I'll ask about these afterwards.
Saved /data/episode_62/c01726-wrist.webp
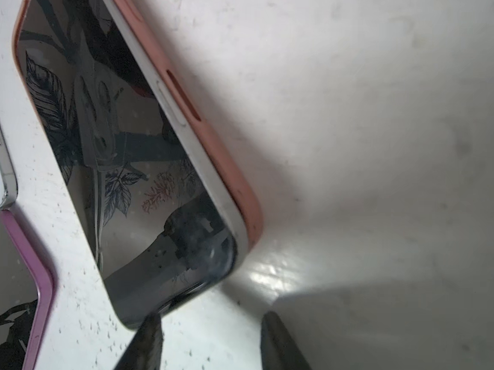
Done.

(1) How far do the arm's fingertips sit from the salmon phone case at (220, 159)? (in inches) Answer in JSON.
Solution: {"value_in": 2.0}
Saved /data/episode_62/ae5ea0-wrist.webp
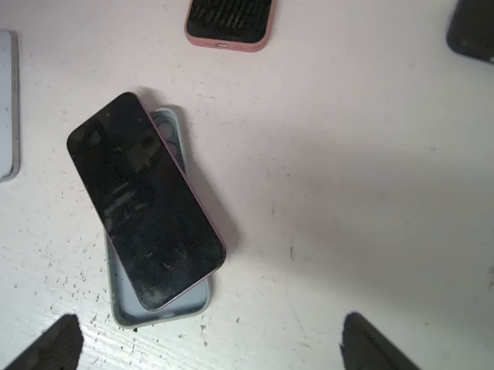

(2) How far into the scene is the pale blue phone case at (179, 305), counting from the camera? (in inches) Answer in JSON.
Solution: {"value_in": 8.3}
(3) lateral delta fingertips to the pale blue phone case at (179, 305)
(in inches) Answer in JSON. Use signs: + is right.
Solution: {"right_in": -0.8}
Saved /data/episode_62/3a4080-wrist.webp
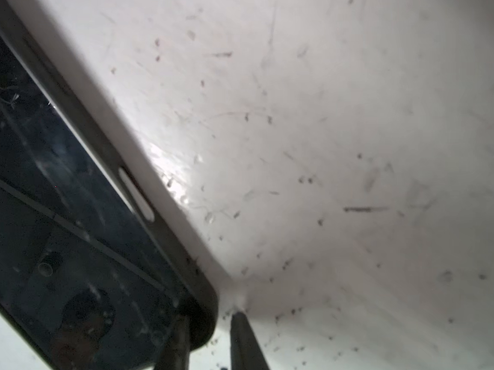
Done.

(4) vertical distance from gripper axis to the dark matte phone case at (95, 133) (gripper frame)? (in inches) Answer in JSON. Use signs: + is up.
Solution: {"up_in": 2.2}
